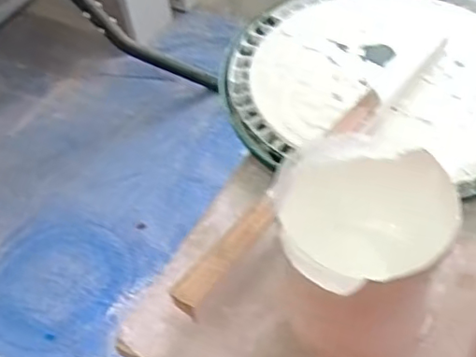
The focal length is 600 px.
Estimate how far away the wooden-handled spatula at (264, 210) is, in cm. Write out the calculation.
Endpoints: (173, 301), (438, 37)
Real size ~ 28.7 cm
Size in pixels = sqrt((438 - 173)**2 + (301 - 37)**2) = 374 px
Depth = focal length * real size / size in pixels = 600 * 28.7 / 374 = 46.0 cm
